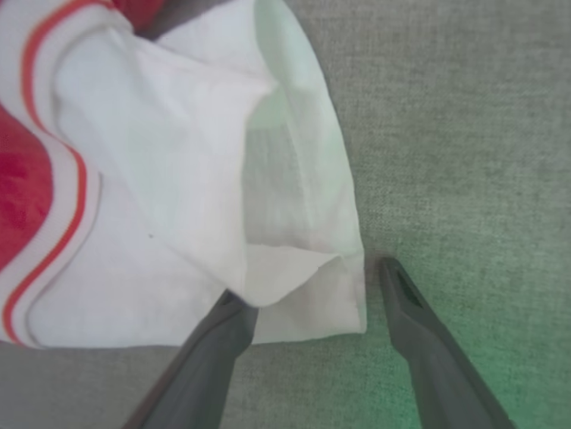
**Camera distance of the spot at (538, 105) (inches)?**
3.2 in

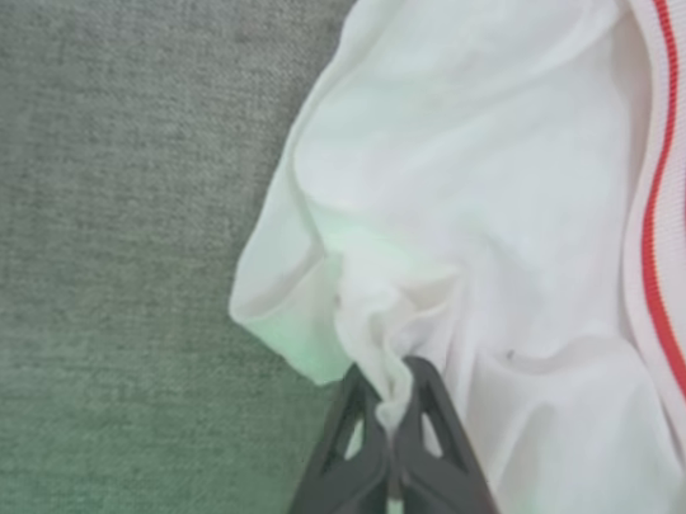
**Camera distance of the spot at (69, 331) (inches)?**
4.3 in

